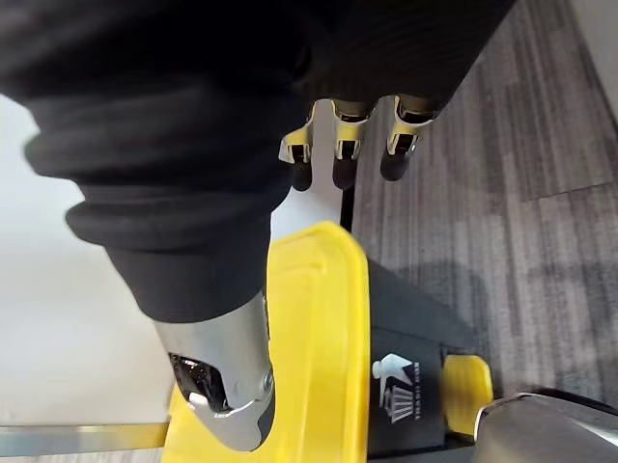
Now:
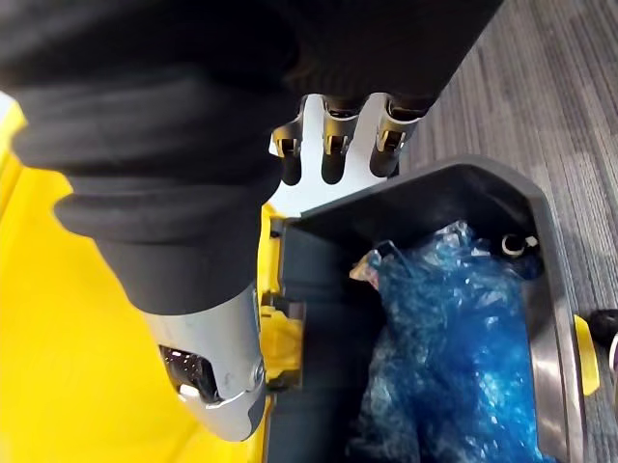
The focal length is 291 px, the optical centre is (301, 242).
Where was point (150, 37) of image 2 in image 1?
on the gripper
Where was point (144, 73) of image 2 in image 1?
on the gripper
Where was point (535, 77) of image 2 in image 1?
[469, 139]
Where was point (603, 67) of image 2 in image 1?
[525, 137]
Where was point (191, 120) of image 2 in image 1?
on the gripper
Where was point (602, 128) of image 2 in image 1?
[514, 195]
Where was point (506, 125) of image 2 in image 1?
[441, 180]
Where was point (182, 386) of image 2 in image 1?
on the gripper
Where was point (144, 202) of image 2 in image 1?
on the gripper
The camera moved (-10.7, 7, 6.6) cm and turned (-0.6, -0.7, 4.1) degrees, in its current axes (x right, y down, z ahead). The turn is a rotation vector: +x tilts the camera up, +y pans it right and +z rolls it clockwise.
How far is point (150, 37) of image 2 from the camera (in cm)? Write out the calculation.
Same point in image 1: it moves with the camera, so can't triangulate
Depth by eye ~ 3.7 cm
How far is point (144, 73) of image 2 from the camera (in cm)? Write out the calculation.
Same point in image 1: it moves with the camera, so can't triangulate
Depth by eye ~ 4.0 cm
